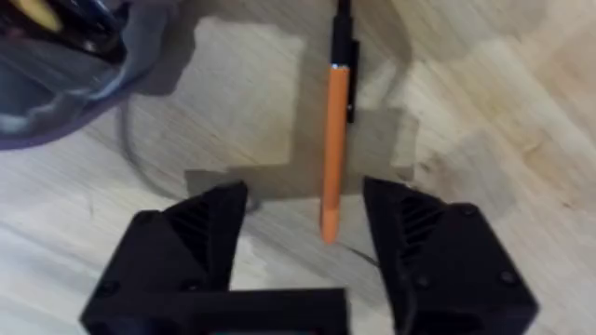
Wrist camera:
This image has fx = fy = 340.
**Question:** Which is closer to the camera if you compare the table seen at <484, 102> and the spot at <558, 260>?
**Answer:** the table seen at <484, 102>

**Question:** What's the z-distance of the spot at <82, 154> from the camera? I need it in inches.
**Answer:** 7.6 in

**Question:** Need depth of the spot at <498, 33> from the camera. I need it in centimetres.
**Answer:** 17.6 cm

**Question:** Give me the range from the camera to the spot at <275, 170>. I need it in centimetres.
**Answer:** 20.3 cm

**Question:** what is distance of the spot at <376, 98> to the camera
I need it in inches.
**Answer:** 7.4 in

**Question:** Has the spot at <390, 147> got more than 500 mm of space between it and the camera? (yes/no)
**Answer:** no

